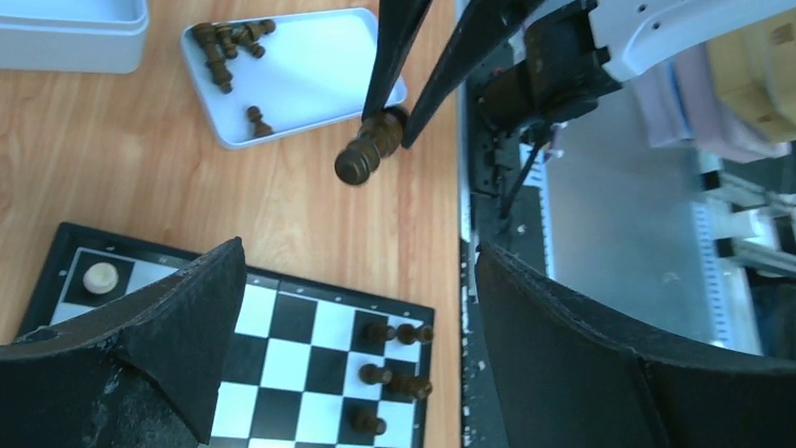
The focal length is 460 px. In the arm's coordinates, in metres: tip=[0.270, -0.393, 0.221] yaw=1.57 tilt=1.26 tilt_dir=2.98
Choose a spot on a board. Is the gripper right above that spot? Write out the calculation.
Board: at (294, 392)
Going straight down, the gripper lands at: (223, 303)
Gap right in the picture ≈ 0.052 m
Gap up in the picture ≈ -0.058 m
Picture right, in the arm's axes = (cos(yaw), sin(yaw)) = (cos(1.57), sin(1.57)) = (0.001, 1.000)
Picture up, in the arm's axes = (-sin(yaw), cos(yaw)) = (-1.000, 0.001)
Move = gap right * picture right + gap up * picture up = 0.052 * (0.001, 1.000) + (-0.058) * (-1.000, 0.001) = (0.058, 0.052) m
Goal = tip + move = (0.270, -0.393) + (0.058, 0.052) = (0.328, -0.341) m
Length of the move = sqrt(0.058^2 + 0.052^2) = 0.078 m
Lined up (within 0.02 m)? 0.078 >= 0.02, so no
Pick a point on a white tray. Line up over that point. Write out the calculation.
White tray: at (304, 82)
Going straight down, the gripper lands at: (223, 303)
Gap right in the picture ≈ 0.048 m
Gap up in the picture ≈ 0.191 m
Picture right, in the arm's axes = (cos(yaw), sin(yaw)) = (cos(1.57), sin(1.57)) = (0.001, 1.000)
Picture up, in the arm's axes = (-sin(yaw), cos(yaw)) = (-1.000, 0.001)
Move = gap right * picture right + gap up * picture up = 0.048 * (0.001, 1.000) + 0.191 * (-1.000, 0.001) = (-0.191, 0.048) m
Goal = tip + move = (0.270, -0.393) + (-0.191, 0.048) = (0.079, -0.345) m
Length of the move = sqrt((-0.191)^2 + 0.048^2) = 0.197 m
Already lined up (within 0.02 m)? 0.197 >= 0.02, so no
